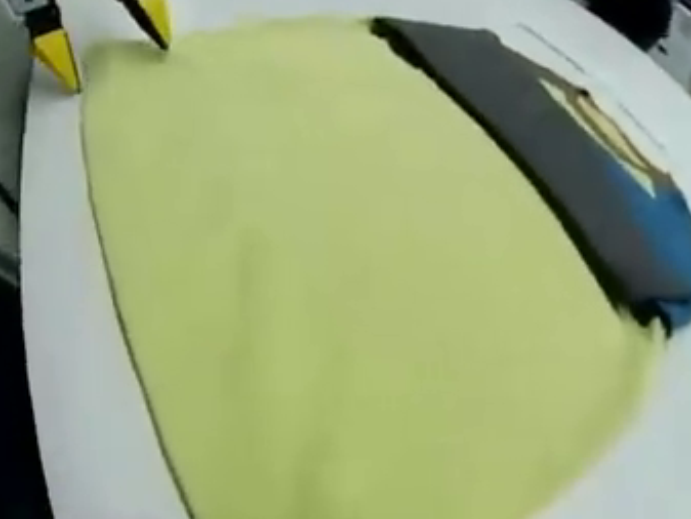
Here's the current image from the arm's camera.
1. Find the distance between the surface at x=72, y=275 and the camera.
14.5 centimetres.
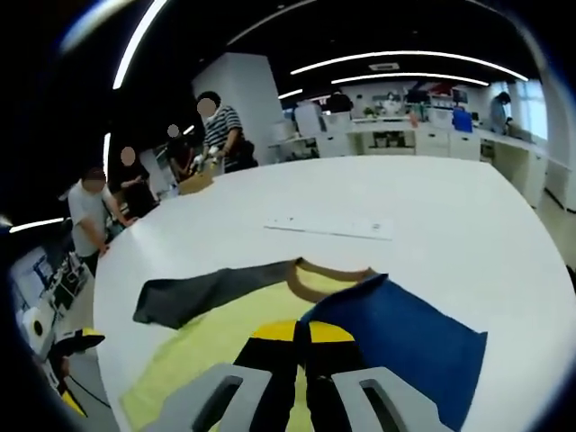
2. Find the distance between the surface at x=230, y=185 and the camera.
94.0 centimetres.
